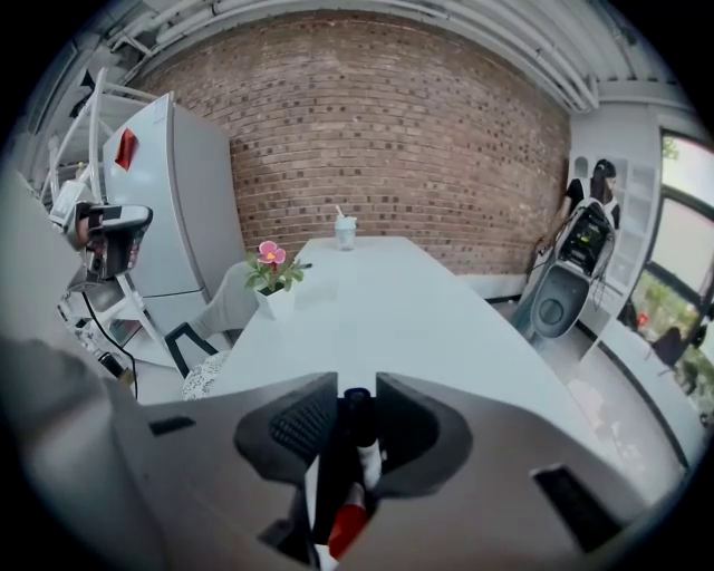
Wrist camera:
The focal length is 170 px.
- What's farther from the viewpoint: the surface at 318,195 or the surface at 372,229?
(A) the surface at 318,195
(B) the surface at 372,229
- (B) the surface at 372,229
- For the surface at 481,254 and the surface at 509,306, which is farther from the camera?
(A) the surface at 509,306
(B) the surface at 481,254
- (A) the surface at 509,306
- Give the depth of the surface at 268,413 relative to the camera.
(A) 31 mm
(B) 56 mm
- (B) 56 mm
- In the actual world, the surface at 481,254 is how far from the surface at 268,413?
(A) 2795 mm
(B) 4346 mm
(C) 1797 mm
- (C) 1797 mm
- Work out how far the surface at 242,308 is from the camera's viewpoint.
(A) 584 mm
(B) 296 mm
(C) 150 mm
(D) 1153 mm
- (A) 584 mm
- How far apart are the surface at 242,308 and the surface at 318,195 in real space, point to point?
(A) 824 mm
(B) 588 mm
(C) 420 mm
- (A) 824 mm
- From this vantage point, how far off is the surface at 495,332?
(A) 215 mm
(B) 443 mm
(C) 309 mm
(D) 635 mm
- (C) 309 mm
